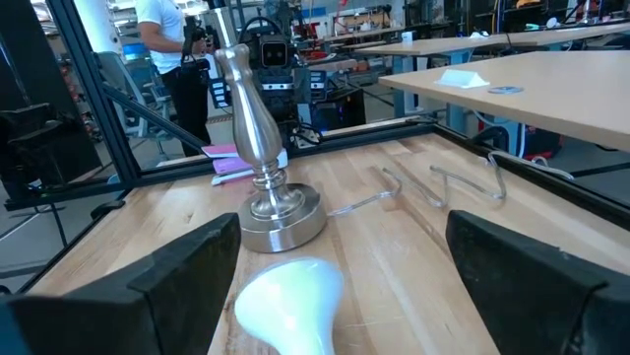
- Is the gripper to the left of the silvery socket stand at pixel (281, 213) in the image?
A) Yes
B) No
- B) No
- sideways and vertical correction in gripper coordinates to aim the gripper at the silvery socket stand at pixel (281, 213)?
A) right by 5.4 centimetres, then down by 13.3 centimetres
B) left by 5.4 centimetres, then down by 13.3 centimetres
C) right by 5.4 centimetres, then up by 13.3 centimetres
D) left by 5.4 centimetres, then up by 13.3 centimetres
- B) left by 5.4 centimetres, then down by 13.3 centimetres
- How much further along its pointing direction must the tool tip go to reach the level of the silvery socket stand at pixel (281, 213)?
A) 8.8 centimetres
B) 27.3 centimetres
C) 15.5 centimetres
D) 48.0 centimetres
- B) 27.3 centimetres
